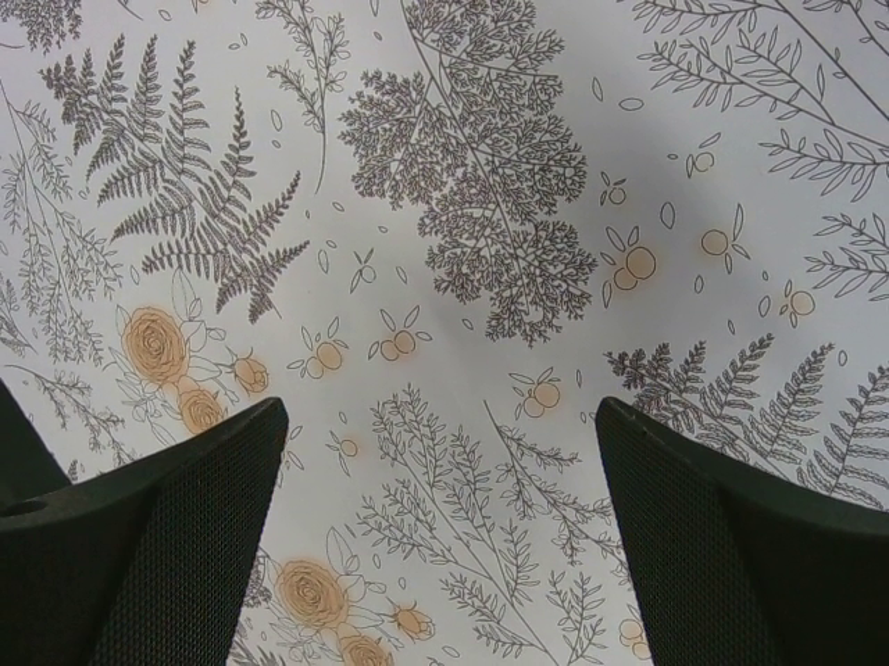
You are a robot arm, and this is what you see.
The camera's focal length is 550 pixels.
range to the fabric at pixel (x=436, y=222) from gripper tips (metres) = 0.087
